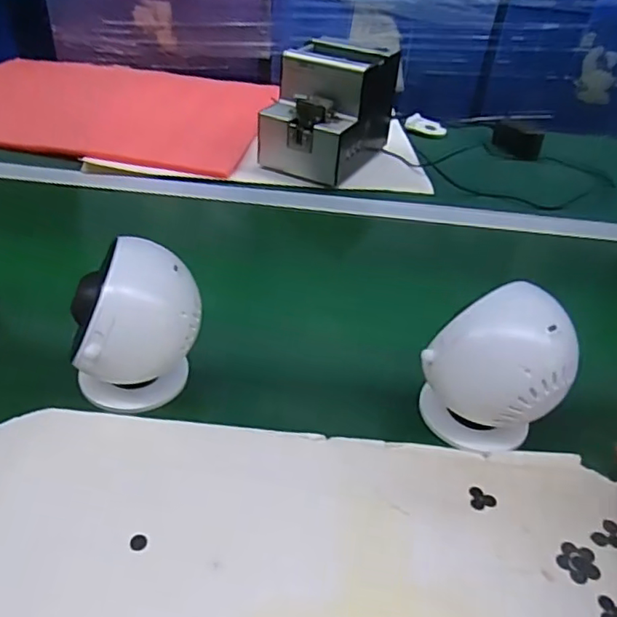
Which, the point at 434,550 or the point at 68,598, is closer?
the point at 68,598

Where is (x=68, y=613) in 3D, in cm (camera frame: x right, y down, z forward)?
(-13.8, 17.6, 32.6)

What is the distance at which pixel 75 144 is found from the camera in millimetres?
859

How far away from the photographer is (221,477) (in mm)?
396

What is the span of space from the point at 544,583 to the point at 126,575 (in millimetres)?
258

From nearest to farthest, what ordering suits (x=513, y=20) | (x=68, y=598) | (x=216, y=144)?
(x=68, y=598)
(x=216, y=144)
(x=513, y=20)

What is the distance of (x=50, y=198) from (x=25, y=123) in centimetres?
15.5

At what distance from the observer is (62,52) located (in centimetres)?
108.7

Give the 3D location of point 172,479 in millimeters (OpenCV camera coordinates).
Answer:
(-94, 118, 393)

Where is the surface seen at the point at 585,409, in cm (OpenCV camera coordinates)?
(48.4, 17.7, 102.0)

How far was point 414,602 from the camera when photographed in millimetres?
342

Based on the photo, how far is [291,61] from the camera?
770 millimetres

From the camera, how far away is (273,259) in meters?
1.296

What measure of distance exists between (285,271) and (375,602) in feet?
3.280

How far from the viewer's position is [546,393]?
39.2 centimetres

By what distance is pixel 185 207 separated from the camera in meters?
1.204

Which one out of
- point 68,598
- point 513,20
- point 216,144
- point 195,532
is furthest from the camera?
point 513,20

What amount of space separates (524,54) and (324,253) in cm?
54.1

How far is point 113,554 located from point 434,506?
0.694 ft

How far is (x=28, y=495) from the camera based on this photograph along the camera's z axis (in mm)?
372

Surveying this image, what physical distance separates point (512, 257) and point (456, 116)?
29.9cm

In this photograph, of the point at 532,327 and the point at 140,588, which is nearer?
the point at 140,588

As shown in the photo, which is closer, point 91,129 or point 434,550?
point 434,550
